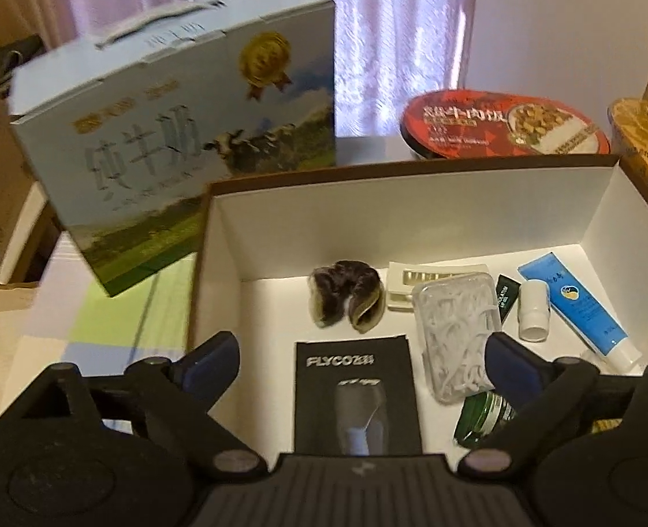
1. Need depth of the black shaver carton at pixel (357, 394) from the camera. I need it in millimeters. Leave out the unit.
264
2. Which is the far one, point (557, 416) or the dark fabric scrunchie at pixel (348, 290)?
dark fabric scrunchie at pixel (348, 290)
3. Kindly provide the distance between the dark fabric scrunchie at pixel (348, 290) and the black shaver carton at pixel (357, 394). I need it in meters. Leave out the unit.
0.098
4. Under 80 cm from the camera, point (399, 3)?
no
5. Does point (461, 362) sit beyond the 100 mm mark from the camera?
yes
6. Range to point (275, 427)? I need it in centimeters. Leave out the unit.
29.7
